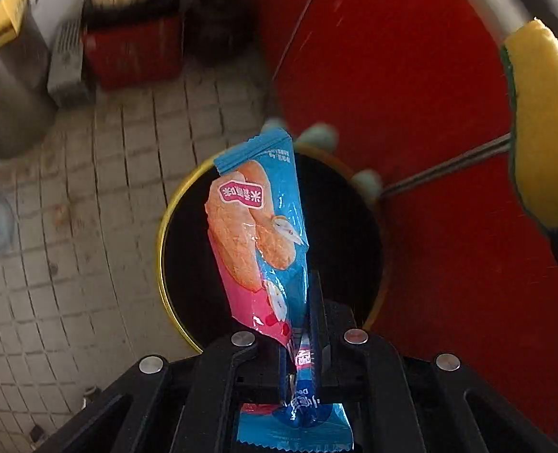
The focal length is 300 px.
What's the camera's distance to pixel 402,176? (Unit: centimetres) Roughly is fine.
Looks like 40 cm.
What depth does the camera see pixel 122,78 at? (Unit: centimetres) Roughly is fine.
It's roughly 69 cm from the lens.
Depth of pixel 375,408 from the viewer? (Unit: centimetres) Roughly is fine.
That's 6 cm.
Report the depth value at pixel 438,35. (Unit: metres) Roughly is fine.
The camera is 0.26 m from pixel 438,35.
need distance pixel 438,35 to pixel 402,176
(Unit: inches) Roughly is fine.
Around 8 in.
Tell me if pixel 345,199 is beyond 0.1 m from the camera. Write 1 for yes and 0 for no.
1
